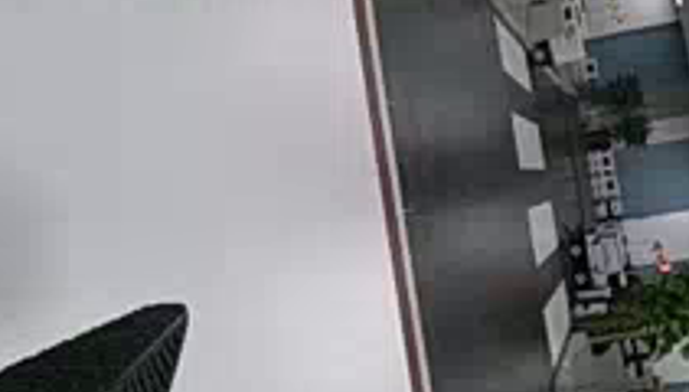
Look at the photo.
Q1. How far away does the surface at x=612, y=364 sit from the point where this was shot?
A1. Somewhere near 883.7 cm.

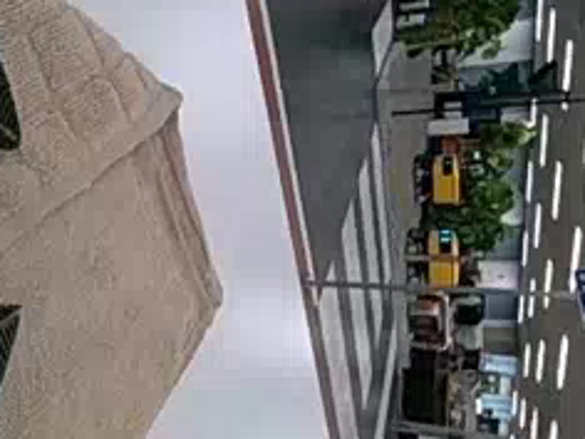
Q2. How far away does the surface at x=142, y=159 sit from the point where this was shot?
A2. Somewhere near 29.4 cm.

